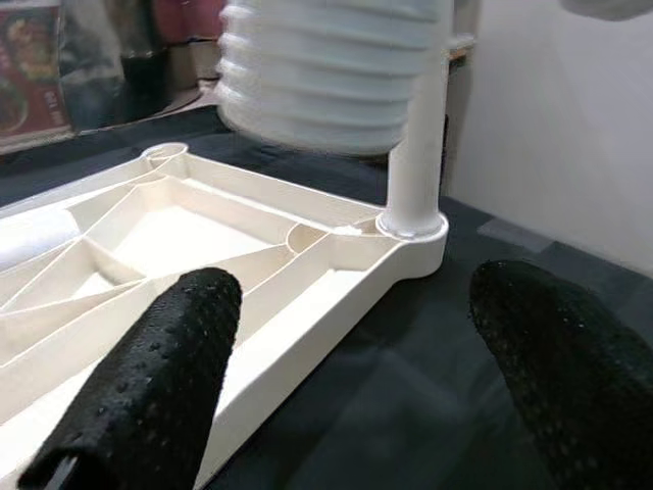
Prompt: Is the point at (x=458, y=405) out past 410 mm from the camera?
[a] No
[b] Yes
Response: [a] No

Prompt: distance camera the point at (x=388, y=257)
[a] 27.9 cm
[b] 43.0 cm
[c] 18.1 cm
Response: [a] 27.9 cm

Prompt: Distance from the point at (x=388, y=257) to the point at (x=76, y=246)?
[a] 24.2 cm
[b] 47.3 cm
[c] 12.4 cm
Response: [a] 24.2 cm

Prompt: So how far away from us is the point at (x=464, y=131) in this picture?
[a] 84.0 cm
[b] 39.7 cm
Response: [a] 84.0 cm

